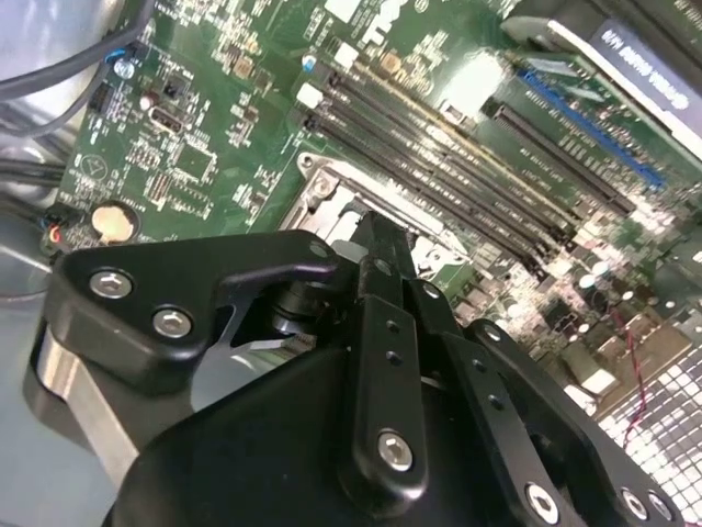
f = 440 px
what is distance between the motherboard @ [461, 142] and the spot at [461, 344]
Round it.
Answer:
Approximately 13 centimetres
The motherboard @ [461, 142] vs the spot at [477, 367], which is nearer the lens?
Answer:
The spot at [477, 367]
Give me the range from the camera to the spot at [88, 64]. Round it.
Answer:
Approximately 16 centimetres
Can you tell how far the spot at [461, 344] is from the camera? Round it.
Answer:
Approximately 10 centimetres
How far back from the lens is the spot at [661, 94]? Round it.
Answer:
Approximately 13 centimetres
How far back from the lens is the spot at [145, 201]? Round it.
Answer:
Approximately 22 centimetres
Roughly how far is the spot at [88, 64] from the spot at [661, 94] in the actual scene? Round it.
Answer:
Approximately 19 centimetres
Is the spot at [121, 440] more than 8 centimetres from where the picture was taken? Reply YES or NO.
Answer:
NO
